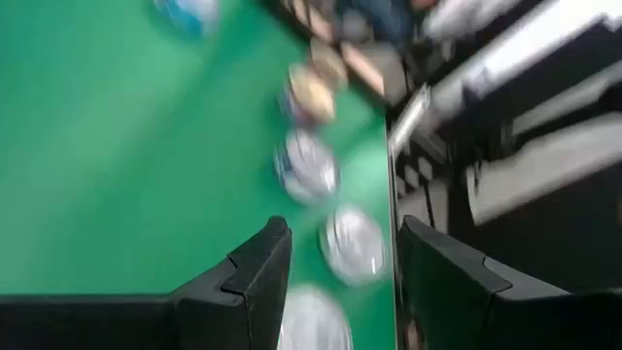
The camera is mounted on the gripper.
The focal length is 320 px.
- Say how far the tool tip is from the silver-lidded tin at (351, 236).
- Roughly 25.9 cm
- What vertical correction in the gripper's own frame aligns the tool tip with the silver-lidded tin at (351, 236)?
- Down: 13.2 cm
